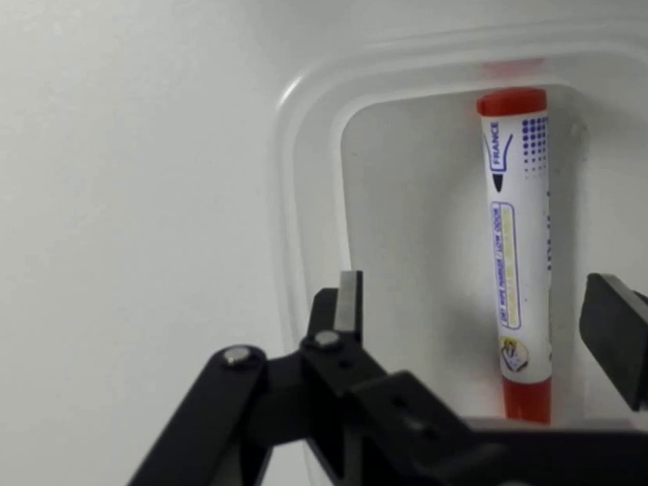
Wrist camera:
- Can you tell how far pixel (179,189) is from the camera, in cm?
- About 20.1 cm.
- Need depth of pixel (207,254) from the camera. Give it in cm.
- About 20.7 cm.
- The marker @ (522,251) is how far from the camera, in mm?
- About 174 mm.
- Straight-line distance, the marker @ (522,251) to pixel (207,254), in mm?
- About 107 mm.
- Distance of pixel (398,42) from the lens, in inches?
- About 7.1 in.
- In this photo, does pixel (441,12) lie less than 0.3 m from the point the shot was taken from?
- Yes.
